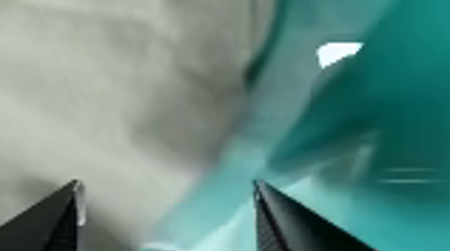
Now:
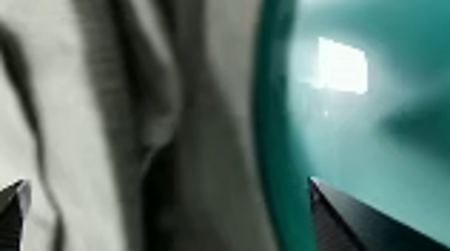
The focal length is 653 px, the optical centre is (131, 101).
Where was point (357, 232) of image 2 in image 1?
on the gripper
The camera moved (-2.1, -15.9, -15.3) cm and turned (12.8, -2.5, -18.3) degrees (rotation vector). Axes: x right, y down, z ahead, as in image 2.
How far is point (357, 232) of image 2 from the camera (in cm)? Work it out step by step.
In image 1: it moves with the camera, so can't triangulate
Depth ≈ 14.3 cm
